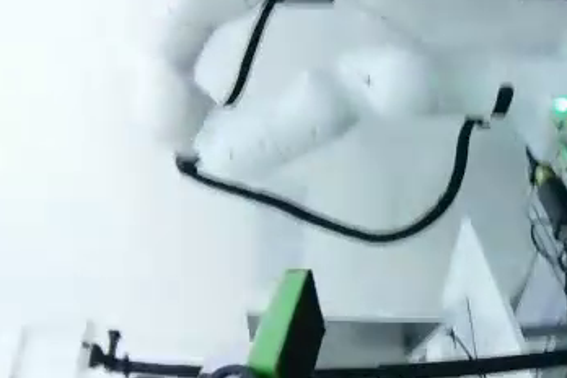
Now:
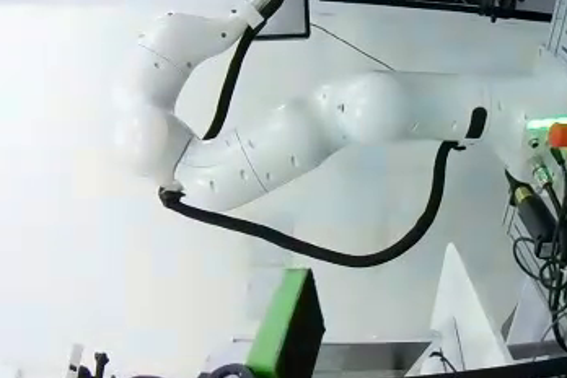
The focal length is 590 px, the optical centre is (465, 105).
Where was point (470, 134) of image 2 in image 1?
[494, 112]
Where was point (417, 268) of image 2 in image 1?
[431, 243]
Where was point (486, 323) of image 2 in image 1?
[500, 305]
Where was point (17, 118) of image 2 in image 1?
[28, 73]
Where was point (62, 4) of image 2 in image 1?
out of view
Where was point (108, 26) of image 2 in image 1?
out of view
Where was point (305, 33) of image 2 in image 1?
out of view
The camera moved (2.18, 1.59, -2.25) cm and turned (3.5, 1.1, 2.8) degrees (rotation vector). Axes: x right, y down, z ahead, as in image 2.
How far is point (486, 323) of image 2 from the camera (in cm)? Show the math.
Same point in image 1: (500, 305)
Lens distortion: too large to triangulate
Depth ≈ 106.6 cm
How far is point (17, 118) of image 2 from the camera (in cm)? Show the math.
Same point in image 1: (28, 73)
Lens distortion: too large to triangulate
Depth ≈ 147.3 cm
